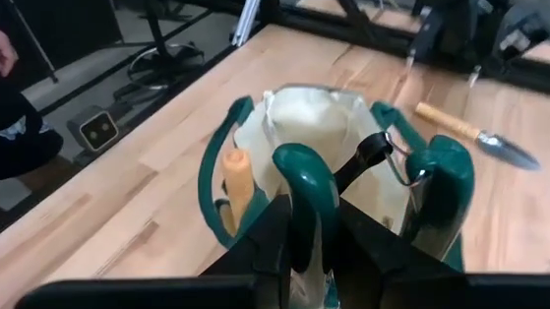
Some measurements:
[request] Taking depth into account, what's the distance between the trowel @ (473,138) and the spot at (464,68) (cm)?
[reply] 17
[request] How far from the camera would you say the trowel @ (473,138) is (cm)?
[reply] 43
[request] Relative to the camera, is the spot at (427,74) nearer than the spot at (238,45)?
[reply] Yes
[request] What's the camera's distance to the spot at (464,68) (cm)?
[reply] 53
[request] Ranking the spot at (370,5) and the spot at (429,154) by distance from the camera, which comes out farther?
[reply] spot at (370,5)
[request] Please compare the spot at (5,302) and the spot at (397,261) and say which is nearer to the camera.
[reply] spot at (397,261)
